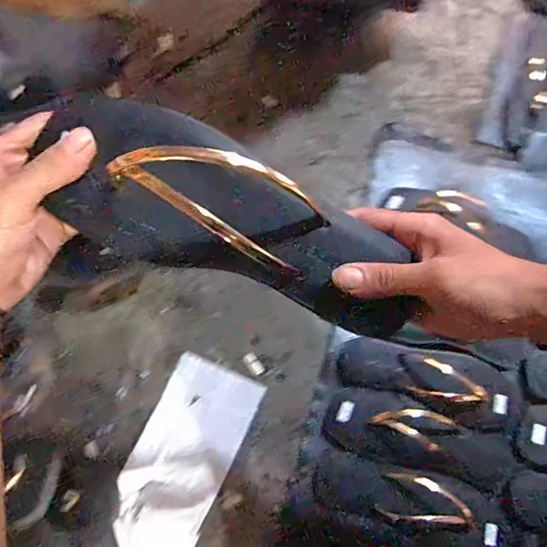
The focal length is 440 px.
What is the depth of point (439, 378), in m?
0.57
